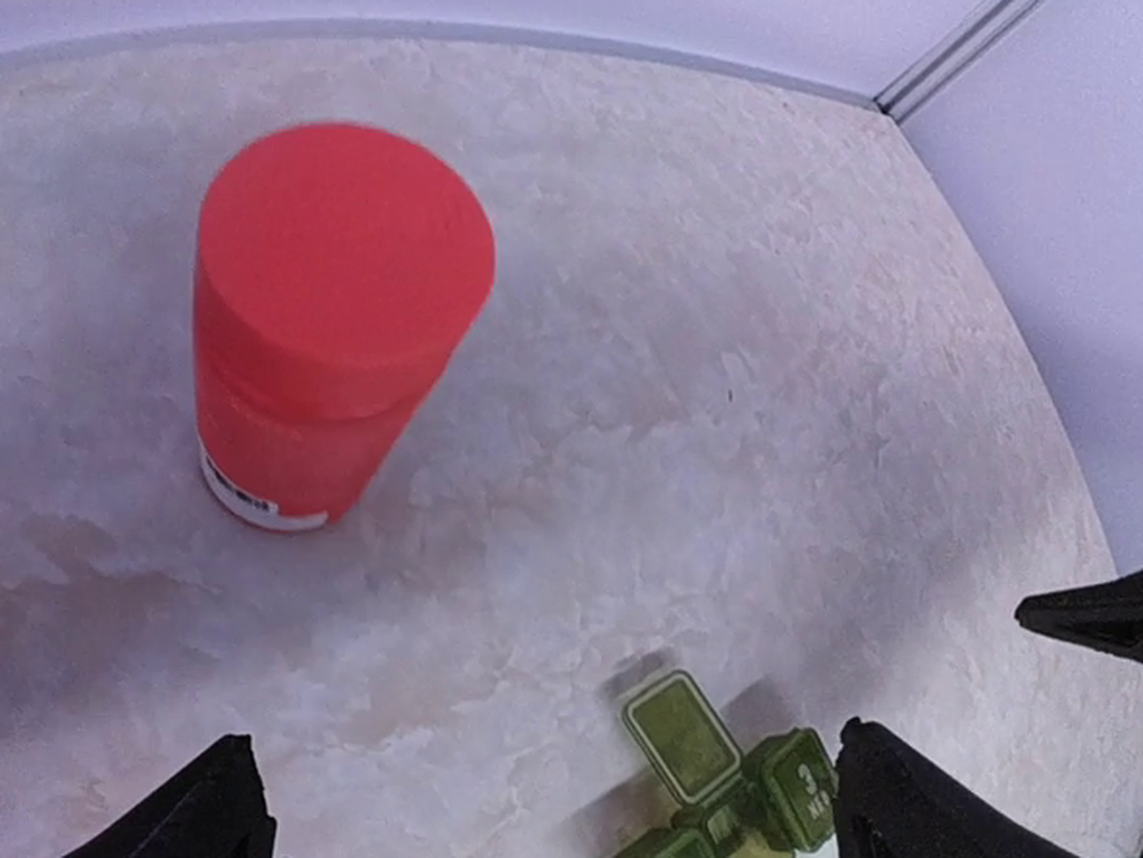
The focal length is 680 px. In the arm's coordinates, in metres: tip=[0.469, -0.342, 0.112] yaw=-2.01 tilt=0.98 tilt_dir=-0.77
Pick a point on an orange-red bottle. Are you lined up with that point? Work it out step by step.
Orange-red bottle: pixel (344, 243)
Going straight down, the gripper lands at: (399, 760)
Error right in the image ~ -0.040 m
Error up in the image ~ 0.078 m
Image right, in the arm's axes = (cos(yaw), sin(yaw)) = (cos(-2.01), sin(-2.01)) = (-0.425, -0.905)
Image up, in the arm's axes = (-sin(yaw), cos(yaw)) = (0.905, -0.425)
Move = error right * image right + error up * image up = -0.040 * (-0.425, -0.905) + 0.078 * (0.905, -0.425) = (0.088, 0.003) m
Target = tip + move = (0.469, -0.342) + (0.088, 0.003) = (0.557, -0.339) m
Distance to move = sqrt(0.088**2 + 0.003**2) = 0.088 m
Lined up (within 0.02 m)? 0.088 >= 0.02, so no
